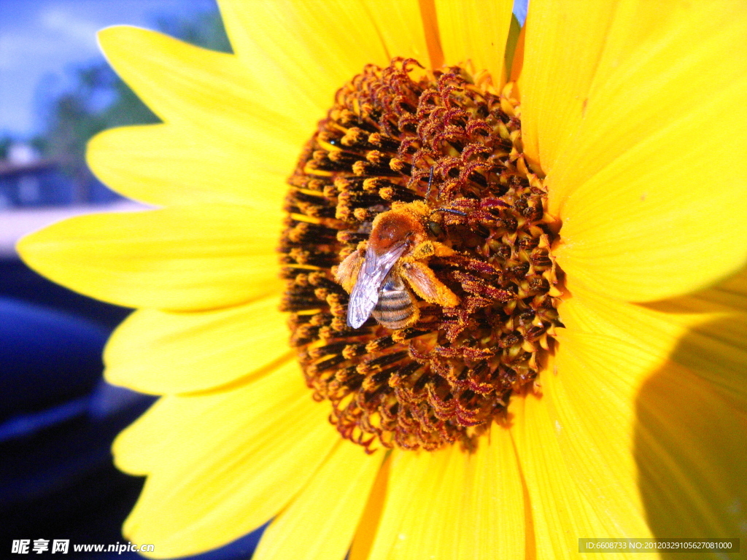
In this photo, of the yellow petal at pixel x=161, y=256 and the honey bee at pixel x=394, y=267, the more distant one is the yellow petal.
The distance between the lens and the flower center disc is 4 inches.
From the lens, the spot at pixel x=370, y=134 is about 4 inches away.
